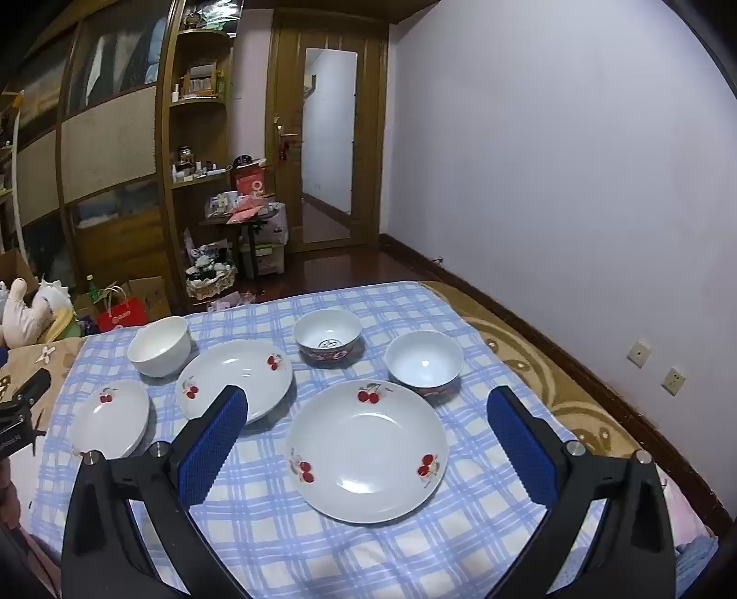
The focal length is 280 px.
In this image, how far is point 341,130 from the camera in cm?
187.1

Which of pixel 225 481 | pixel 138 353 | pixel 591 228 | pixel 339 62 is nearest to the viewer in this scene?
pixel 225 481

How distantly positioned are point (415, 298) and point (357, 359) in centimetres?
24.4

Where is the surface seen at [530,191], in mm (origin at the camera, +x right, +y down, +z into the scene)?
(755, -529, 1082)

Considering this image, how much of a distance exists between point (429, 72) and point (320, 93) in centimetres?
81.3

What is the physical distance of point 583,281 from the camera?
93.3 cm

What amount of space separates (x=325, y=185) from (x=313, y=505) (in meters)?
2.163

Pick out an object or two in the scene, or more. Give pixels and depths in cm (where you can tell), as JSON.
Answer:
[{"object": "plain white bowl", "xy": [160, 346]}, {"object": "wall", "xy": [576, 184], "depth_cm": 85.8}]

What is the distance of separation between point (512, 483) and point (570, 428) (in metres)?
0.161

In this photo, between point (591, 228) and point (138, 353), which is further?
point (591, 228)

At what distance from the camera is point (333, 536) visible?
0.727ft

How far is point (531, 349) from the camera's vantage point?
50.8cm

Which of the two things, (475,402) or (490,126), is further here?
(490,126)

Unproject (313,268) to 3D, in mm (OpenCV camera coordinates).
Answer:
(-380, -264, 1971)

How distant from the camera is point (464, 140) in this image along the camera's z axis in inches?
53.52

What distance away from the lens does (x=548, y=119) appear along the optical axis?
2.816 ft

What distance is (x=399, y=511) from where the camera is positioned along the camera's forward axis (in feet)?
0.782

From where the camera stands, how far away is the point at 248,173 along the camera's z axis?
1.592 m
